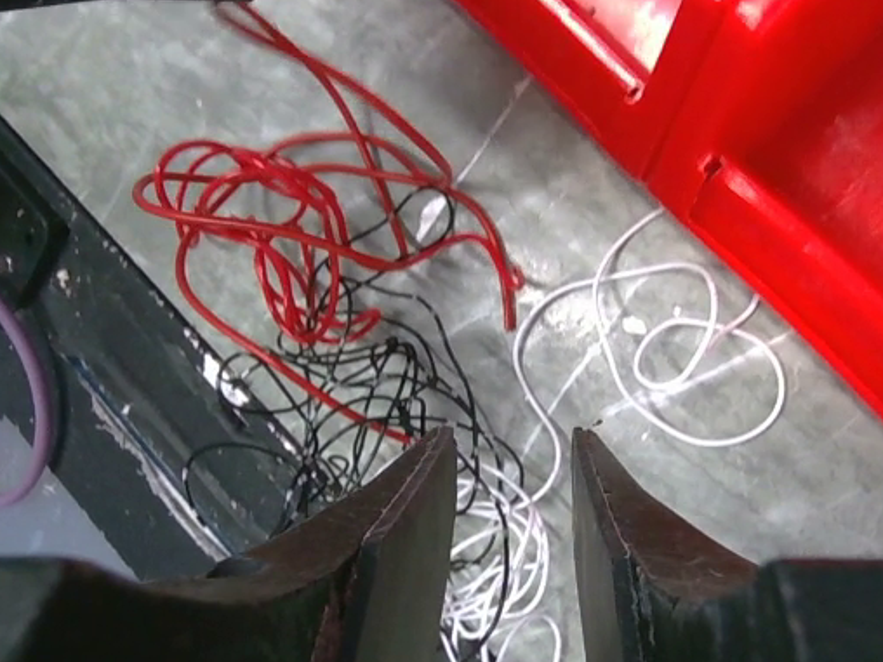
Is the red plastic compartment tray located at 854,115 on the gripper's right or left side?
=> right
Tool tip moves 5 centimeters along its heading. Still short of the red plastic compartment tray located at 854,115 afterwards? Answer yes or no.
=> Yes.
